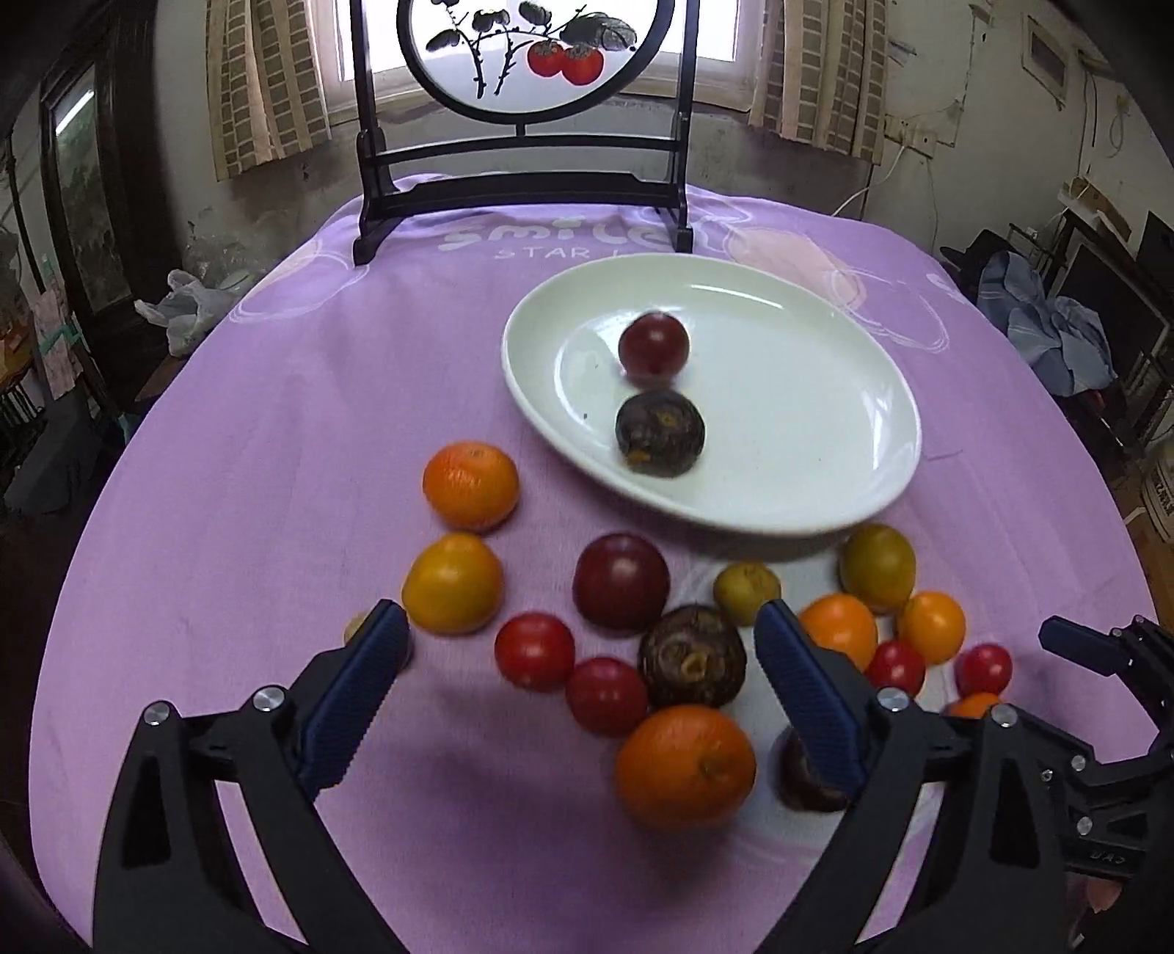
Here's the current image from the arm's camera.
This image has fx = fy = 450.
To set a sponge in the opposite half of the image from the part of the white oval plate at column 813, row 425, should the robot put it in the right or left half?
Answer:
left
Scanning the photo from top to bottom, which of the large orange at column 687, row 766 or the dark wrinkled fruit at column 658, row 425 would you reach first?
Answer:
the dark wrinkled fruit
